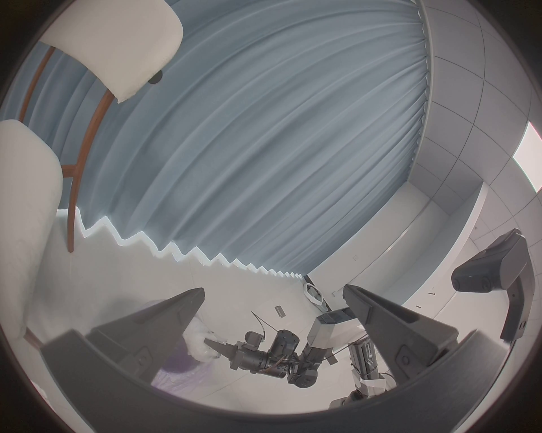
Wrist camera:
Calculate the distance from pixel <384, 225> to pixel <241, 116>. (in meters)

2.634 m

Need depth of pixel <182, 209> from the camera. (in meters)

0.605 m

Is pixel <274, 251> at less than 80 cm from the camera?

no

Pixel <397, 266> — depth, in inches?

72.2 in

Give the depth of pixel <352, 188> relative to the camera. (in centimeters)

120.5 cm

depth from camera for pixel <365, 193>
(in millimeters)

1424 mm

